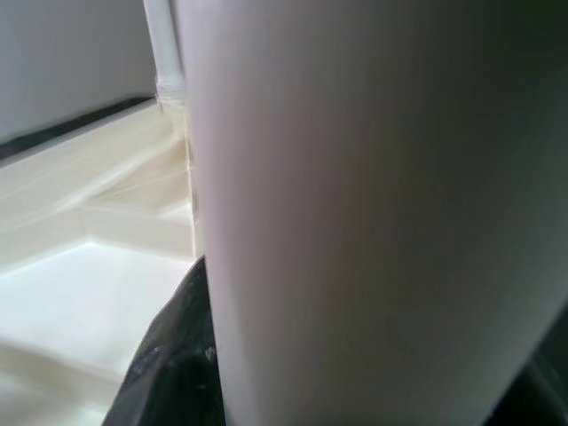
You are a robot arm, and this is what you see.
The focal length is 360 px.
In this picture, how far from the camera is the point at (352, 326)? 2.2 inches.
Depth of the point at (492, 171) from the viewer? 1.8 inches.
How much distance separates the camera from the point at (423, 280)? 2.0 inches.
